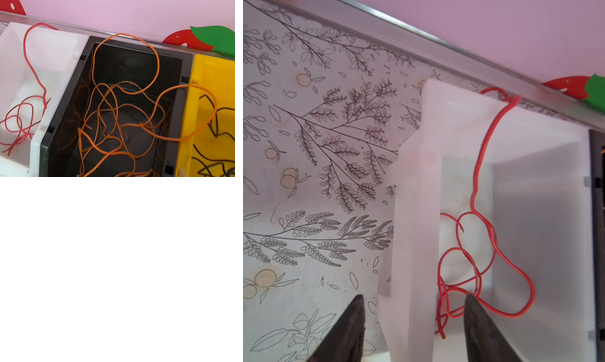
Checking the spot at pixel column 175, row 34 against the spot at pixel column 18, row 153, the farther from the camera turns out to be the spot at pixel column 175, row 34.
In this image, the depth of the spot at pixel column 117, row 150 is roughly 10.3 in.
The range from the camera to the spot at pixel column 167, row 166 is 7.2 in.
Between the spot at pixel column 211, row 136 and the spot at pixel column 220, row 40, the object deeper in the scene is the spot at pixel column 220, row 40.
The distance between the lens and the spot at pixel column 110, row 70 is 10.8 in.
